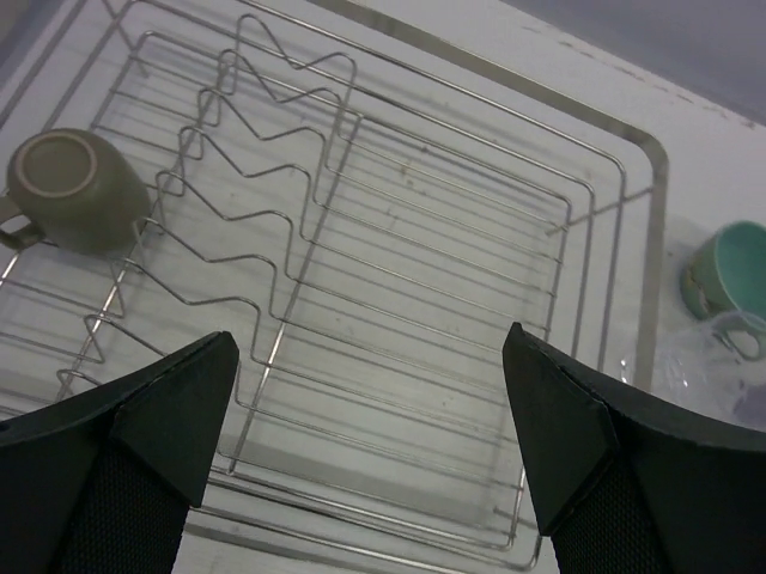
Which of the two gets the larger horizontal pixel coordinate, the beige cup or the mint-green mug?
Answer:
the mint-green mug
To slide the mint-green mug to the horizontal centre of the photo, which way should it move, right or left?
Answer:
left
If the mint-green mug and the beige cup were towed in a line straight toward the camera, would the beige cup be in front?
Answer:
yes
